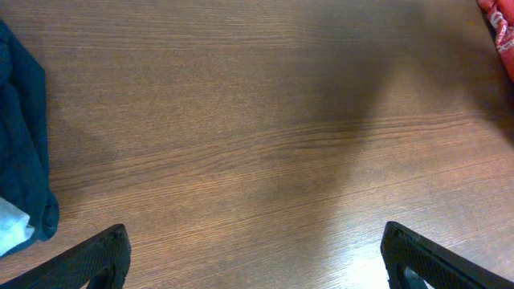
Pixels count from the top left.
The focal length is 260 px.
Q: left shift needed to align gripper with the navy garment at x=26, y=192?
A: yes
Q: How deep is the fabric at x=17, y=231 relative to the fingertips, in the gripper's pointing direction?
A: approximately 6.6 centimetres
Q: Advance the TCP 18 centimetres along its approach direction: would it remain short of the navy garment at x=26, y=192?
A: no
Q: Left/right offset of the fabric at x=17, y=231 with respect to the end effector?
A: 16.9 centimetres left
